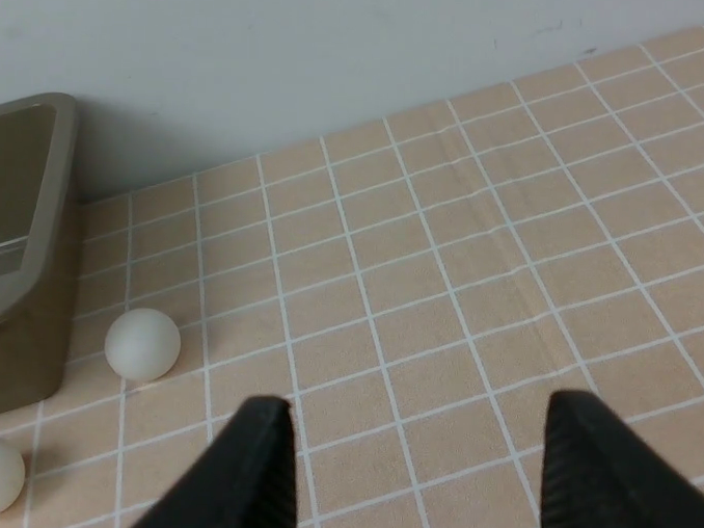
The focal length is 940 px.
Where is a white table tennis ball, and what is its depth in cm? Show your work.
Location: (143, 332)
Endpoints: (105, 345), (180, 345)
Apparent size = 180 - 105 = 75 px
True size ~ 3.9 cm
Depth = focal length * true size / apparent size = 940 * 3.9 / 75 = 48.9 cm
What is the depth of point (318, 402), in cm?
49.1
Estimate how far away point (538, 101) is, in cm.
66.1
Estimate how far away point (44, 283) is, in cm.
48.3
